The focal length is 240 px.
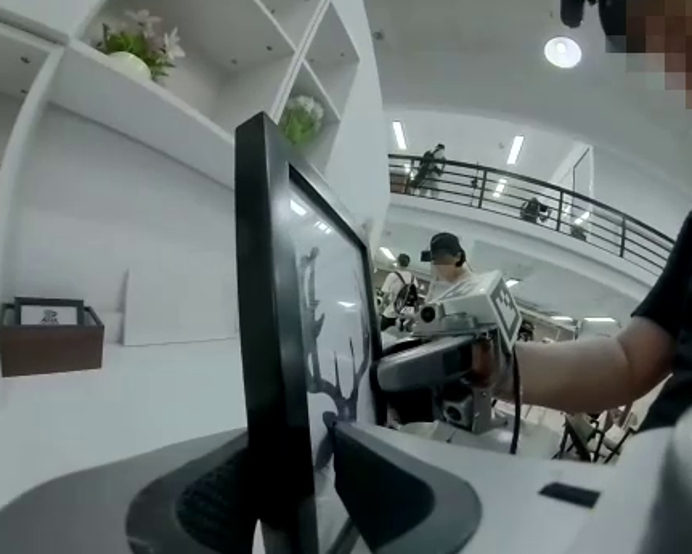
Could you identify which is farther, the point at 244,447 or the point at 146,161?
the point at 146,161

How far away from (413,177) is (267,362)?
4.917 metres

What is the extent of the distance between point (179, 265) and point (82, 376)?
1.289 feet

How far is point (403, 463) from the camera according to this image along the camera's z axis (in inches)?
2.60

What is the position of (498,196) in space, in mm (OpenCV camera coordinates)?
(2690, -1418, 4022)

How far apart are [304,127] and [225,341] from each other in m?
0.734

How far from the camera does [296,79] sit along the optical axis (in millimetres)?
570

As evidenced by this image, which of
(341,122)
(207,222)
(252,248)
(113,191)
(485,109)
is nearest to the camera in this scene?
(252,248)

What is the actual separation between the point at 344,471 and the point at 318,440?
0.060 feet

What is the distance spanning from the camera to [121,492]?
0.100 feet

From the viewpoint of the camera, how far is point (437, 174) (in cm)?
435.2

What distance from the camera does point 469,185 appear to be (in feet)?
13.674

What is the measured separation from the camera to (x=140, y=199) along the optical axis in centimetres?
45.1

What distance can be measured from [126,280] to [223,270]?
333 millimetres

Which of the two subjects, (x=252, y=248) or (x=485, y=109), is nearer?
(x=252, y=248)

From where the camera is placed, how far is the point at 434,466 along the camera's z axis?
2.43 inches

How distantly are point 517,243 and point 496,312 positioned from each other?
424.6 centimetres

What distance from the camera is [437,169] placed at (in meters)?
4.337

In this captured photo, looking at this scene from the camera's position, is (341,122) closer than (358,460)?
No

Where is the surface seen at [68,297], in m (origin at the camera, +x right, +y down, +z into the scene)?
(-0.595, 0.029, 0.317)

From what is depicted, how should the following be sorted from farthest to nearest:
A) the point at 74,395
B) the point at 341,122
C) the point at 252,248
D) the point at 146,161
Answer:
the point at 341,122 > the point at 146,161 > the point at 74,395 > the point at 252,248

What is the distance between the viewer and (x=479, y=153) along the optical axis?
424.8 cm

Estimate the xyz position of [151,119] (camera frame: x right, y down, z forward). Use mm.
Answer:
(-337, -306, 320)
